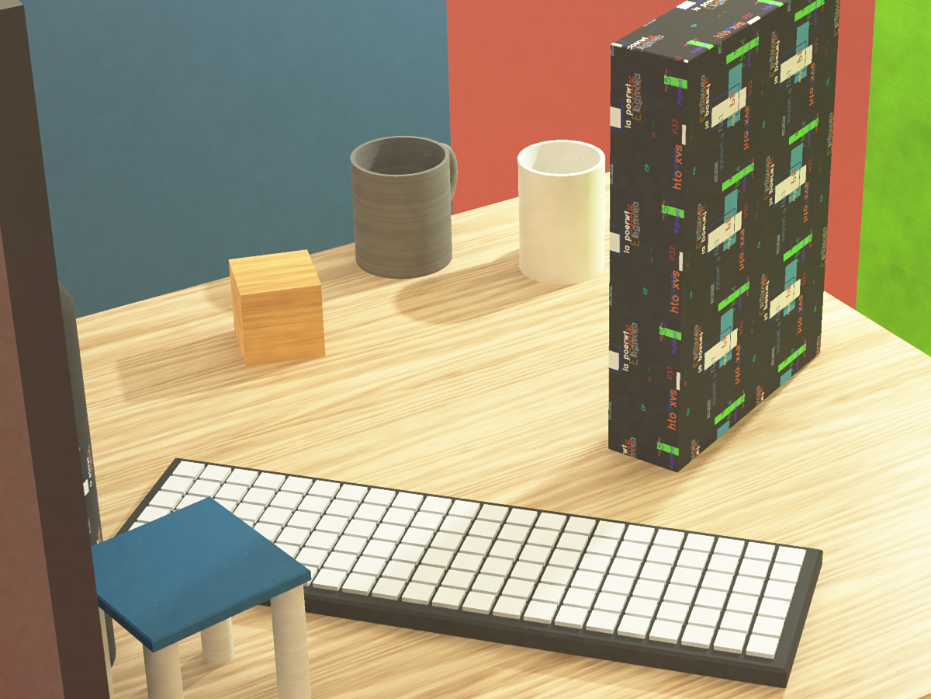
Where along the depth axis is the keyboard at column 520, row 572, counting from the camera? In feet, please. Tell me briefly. It's 4.6 feet away.
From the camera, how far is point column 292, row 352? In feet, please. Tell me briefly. I'd say 5.5 feet.
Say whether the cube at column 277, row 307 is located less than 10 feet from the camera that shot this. Yes.
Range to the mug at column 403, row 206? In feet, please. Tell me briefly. Estimated at 5.7 feet.
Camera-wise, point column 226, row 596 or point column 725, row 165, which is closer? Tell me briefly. Point column 226, row 596 is nearer.
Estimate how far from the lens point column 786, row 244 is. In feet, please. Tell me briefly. Roughly 5.1 feet.
